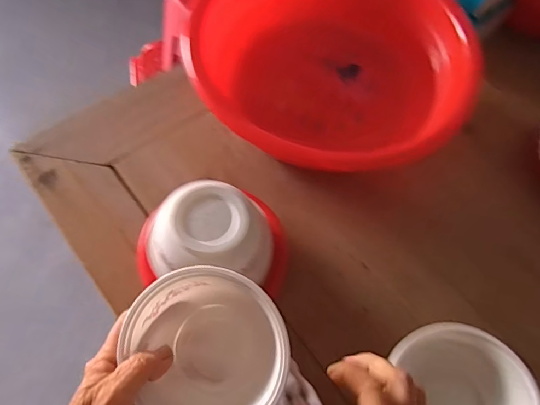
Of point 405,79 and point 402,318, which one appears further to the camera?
point 405,79

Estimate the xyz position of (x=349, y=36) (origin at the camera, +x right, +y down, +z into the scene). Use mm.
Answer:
(95, -201, 556)

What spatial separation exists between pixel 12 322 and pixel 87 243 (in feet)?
3.394

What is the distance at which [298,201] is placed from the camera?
1.599 ft

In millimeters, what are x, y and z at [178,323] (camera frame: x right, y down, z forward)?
(-72, 94, 331)

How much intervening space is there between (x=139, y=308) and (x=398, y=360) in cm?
21.1

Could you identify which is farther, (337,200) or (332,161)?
(337,200)

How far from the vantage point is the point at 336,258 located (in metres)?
0.463

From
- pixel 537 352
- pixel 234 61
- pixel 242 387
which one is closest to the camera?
pixel 242 387

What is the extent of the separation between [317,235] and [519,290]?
217 millimetres

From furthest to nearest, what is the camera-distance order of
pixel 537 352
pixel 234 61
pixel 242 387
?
pixel 234 61, pixel 537 352, pixel 242 387

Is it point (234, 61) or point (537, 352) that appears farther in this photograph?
point (234, 61)

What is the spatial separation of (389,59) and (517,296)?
1.002 ft

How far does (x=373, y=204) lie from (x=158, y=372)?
0.288m

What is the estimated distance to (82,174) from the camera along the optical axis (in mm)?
475

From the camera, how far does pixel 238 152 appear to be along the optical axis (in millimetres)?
508

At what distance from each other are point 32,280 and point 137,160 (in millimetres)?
1032

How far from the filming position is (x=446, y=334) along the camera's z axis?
1.178 ft

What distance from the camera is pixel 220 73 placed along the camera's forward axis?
51.0 cm

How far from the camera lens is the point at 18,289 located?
127.9 cm

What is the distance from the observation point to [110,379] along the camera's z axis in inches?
10.43

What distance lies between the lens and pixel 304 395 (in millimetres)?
369

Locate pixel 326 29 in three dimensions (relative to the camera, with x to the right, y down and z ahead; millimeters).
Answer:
(67, -209, 554)
